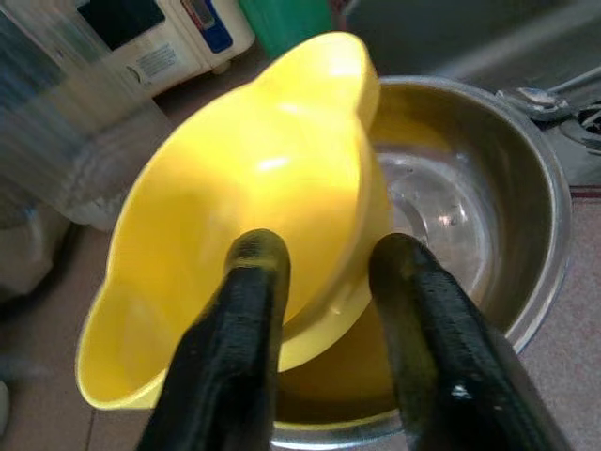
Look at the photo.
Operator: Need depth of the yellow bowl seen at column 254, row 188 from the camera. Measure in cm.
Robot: I'd say 17.5 cm.
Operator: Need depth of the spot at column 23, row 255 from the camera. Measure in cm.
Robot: I'd say 21.8 cm.
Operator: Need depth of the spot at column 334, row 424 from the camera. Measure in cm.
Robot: I'd say 9.8 cm.
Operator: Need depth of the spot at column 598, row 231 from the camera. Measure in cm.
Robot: I'd say 13.4 cm.
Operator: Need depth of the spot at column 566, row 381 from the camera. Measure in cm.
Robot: I'd say 11.6 cm.
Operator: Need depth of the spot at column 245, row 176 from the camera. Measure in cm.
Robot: I'd say 17.5 cm.
